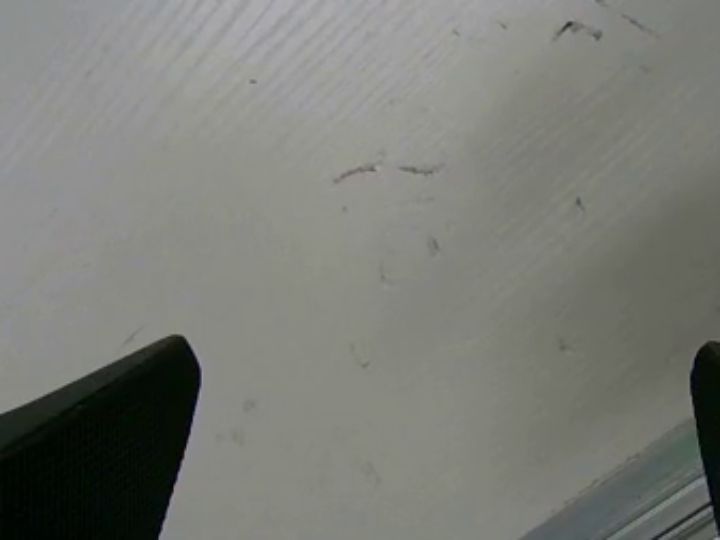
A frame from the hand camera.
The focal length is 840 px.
Query: Give the depth of pixel [275, 373] relative to the camera. Tell me briefly.
Result: About 317 millimetres.
Query: What distance is pixel [281, 106] from the camera at? Tell me briefly.
Result: It's roughly 282 millimetres from the lens.
Query: what is distance between pixel [346, 333] and pixel [281, 106]
Tell me briefly.
Result: I get 82 millimetres.
Query: Give me the range from the camera to pixel [391, 519]. Tell me briefly.
Result: 324 millimetres, roughly.
Query: distance from camera to pixel [103, 200]? Tell me briefly.
Result: 313 millimetres or so.
